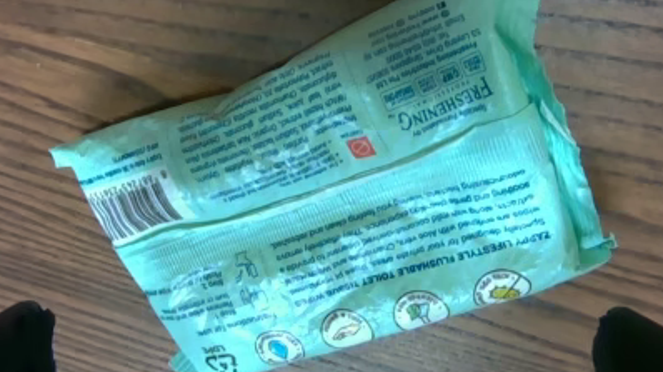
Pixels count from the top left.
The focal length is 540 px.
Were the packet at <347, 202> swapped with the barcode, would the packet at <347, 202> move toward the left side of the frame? yes
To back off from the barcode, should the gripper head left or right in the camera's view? right
